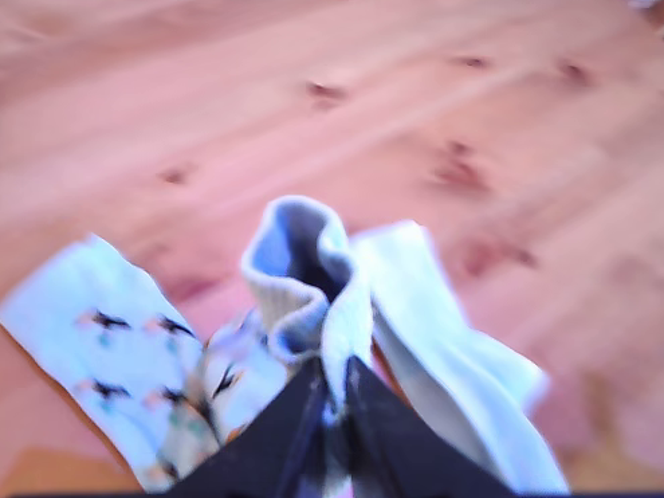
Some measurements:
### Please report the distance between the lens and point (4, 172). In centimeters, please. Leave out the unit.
39.6

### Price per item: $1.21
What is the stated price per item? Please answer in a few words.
$1.21 per item

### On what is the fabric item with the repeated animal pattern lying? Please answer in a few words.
On a wooden surface

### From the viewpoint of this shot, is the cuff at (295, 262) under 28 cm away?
yes

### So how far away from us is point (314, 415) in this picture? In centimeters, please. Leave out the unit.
10.8

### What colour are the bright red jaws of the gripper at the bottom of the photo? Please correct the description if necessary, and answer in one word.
Black

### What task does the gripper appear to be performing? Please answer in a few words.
Picking up or handling socks

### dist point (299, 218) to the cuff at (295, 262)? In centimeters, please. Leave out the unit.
1.4

